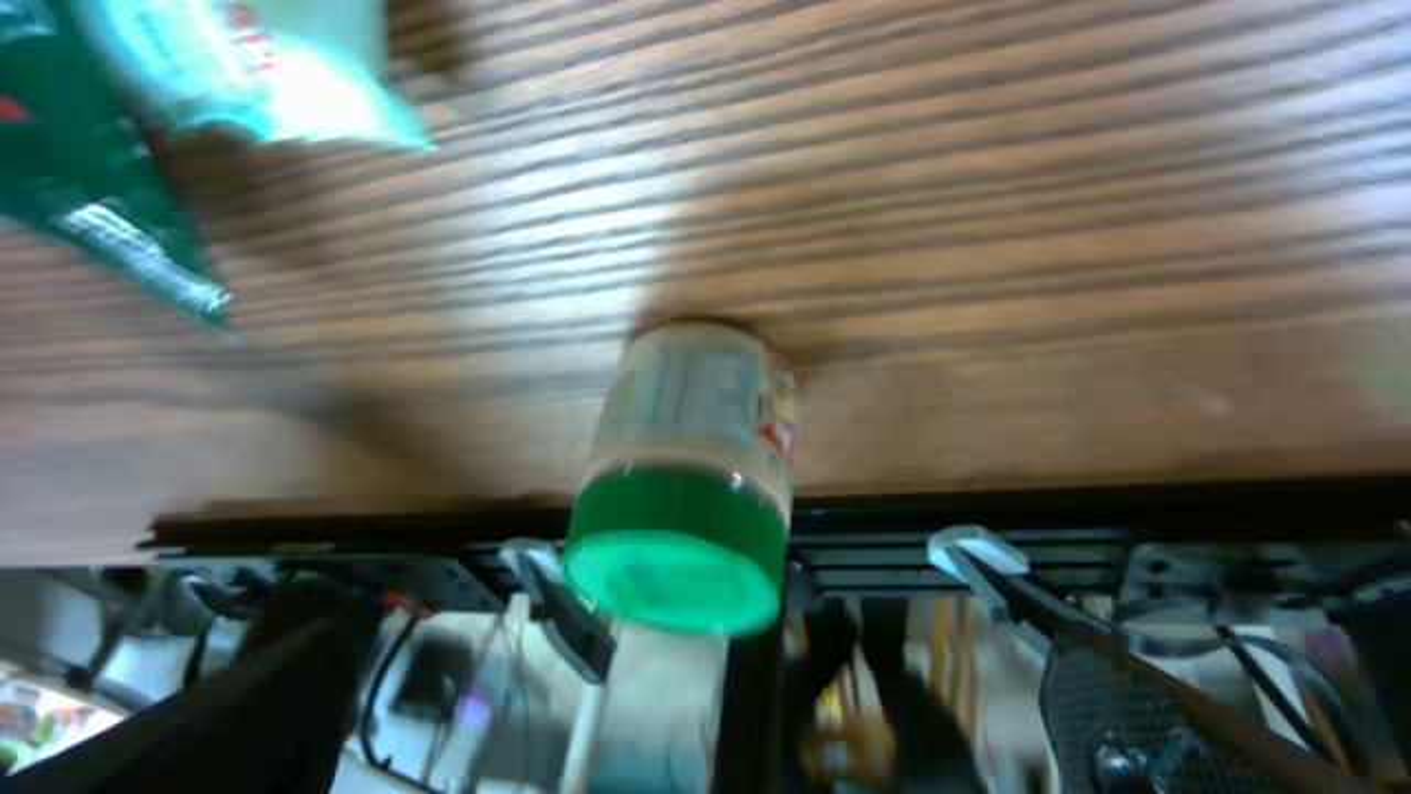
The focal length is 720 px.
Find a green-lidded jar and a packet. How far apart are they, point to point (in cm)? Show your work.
Green-lidded jar: pixel (677, 528), depth ≈ 19.4 cm
Packet: pixel (84, 195), depth ≈ 20.6 cm
Difference in the image plane ≈ 19.7 cm
Depth difference = 20.6 − 19.4 = 1.2 cm
Distance = √(difference in the image plane² + depth difference²) = √(19.7² + 1.2²) = 19.7 cm
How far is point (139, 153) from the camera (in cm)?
18.4
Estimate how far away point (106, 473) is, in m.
0.406
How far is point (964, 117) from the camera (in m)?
0.175
